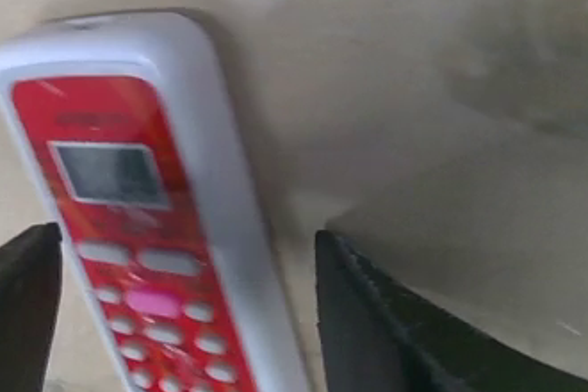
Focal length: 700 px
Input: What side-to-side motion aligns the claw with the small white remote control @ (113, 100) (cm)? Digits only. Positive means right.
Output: -1.4
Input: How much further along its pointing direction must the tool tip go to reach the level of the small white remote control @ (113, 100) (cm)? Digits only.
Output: 1.5
